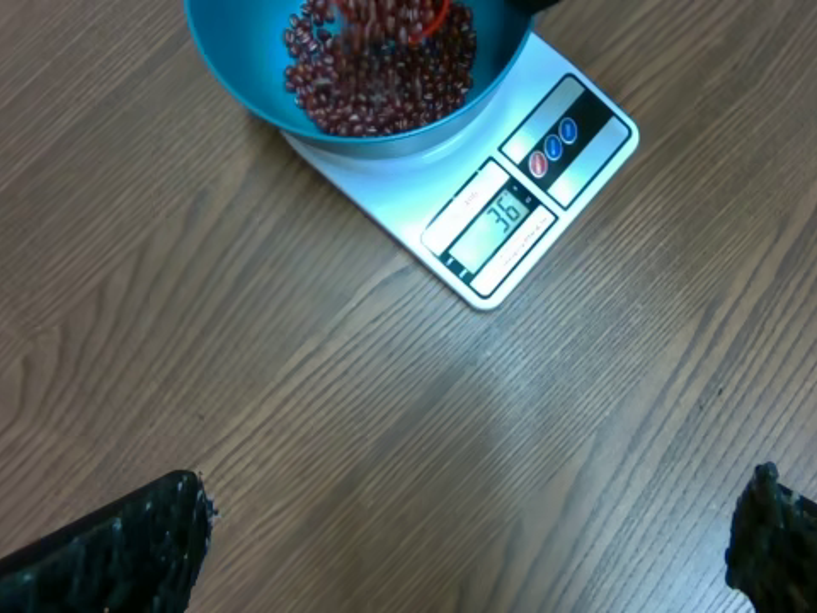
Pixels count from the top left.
In this image, how far are the gripper's fingertips from the scale at (479, 198) in cm?
about 25.3 cm
